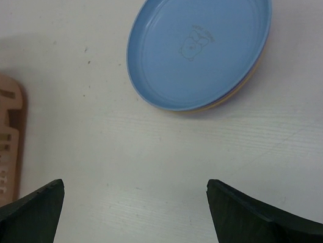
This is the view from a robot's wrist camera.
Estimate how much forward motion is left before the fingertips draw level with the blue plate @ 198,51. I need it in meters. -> Looks like 0.231 meters.
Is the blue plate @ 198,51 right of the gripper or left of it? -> Right, no doubt.
